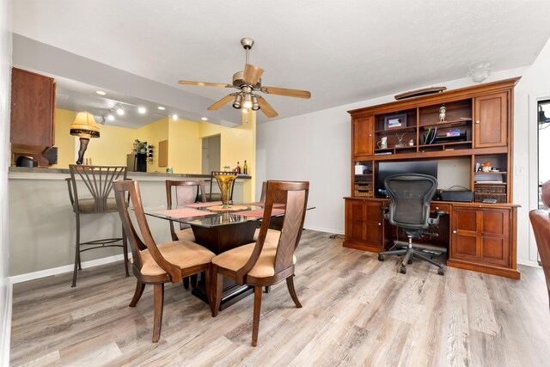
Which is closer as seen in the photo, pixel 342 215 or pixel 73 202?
pixel 73 202

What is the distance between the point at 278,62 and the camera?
282cm

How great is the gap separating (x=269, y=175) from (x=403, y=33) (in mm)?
4002

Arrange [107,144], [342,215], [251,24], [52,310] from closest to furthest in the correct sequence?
[52,310] → [251,24] → [342,215] → [107,144]

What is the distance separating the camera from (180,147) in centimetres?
571

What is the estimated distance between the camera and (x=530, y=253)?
111 inches

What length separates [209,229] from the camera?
6.17ft

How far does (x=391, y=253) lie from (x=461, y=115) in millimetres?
2141

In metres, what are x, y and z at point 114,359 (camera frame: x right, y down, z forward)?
(-0.89, 0.98, 1.27)

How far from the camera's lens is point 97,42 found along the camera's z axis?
2439 mm

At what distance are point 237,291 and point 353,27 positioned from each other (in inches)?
104

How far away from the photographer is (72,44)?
2475 millimetres

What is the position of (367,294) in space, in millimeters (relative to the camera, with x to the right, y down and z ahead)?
(825, 990, 2045)

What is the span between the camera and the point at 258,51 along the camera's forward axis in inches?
103

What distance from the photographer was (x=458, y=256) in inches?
107

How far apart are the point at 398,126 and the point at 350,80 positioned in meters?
1.01

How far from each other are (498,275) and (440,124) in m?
1.91

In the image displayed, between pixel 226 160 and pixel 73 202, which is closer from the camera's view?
pixel 73 202

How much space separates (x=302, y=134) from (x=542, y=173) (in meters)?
3.63

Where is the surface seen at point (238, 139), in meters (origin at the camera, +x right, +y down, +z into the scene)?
(-0.77, -0.92, 4.82)

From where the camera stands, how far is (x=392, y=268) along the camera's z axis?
266 cm

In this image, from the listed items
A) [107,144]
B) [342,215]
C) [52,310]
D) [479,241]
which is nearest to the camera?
[52,310]

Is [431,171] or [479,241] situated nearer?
[479,241]
